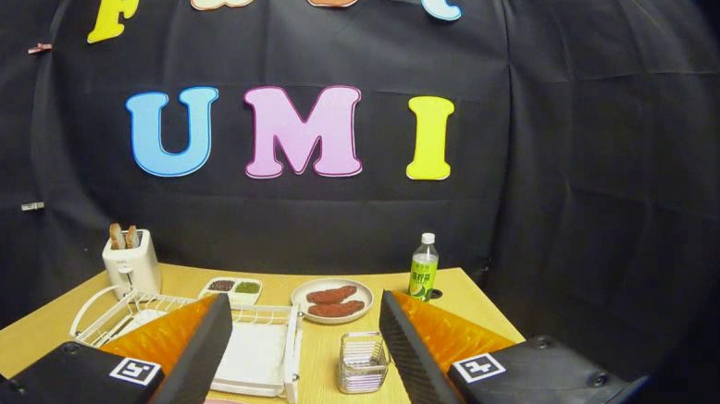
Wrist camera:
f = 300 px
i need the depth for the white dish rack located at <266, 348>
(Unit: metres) 0.513 metres, roughly.
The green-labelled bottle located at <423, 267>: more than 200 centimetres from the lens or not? no
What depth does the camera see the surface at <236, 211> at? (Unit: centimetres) Roughly 87.1 centimetres.
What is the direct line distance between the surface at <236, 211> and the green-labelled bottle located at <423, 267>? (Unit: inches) It's about 22.6 inches.
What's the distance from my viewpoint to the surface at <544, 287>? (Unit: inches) The depth is 34.6 inches.
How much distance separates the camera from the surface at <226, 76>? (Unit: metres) Looks like 0.774 metres.
